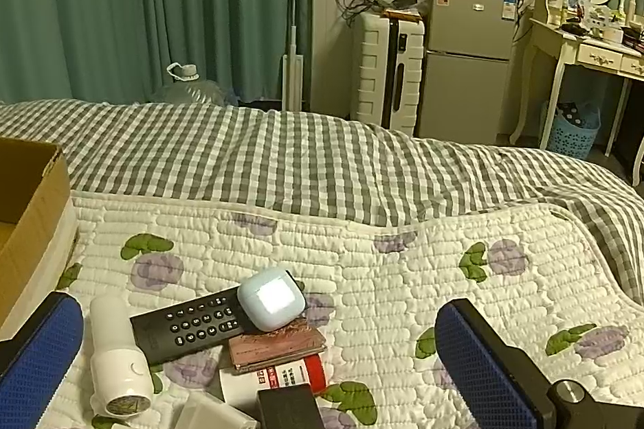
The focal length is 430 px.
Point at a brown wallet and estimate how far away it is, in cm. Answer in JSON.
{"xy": [279, 345], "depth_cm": 29.8}
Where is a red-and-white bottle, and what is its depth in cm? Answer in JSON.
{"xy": [275, 383], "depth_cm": 27.6}
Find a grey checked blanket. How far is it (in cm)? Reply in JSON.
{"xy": [330, 159], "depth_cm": 48.7}
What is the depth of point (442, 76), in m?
1.691
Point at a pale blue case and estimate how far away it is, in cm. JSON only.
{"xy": [271, 298], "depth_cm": 33.1}
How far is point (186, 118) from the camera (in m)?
0.577
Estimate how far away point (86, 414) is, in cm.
26.7
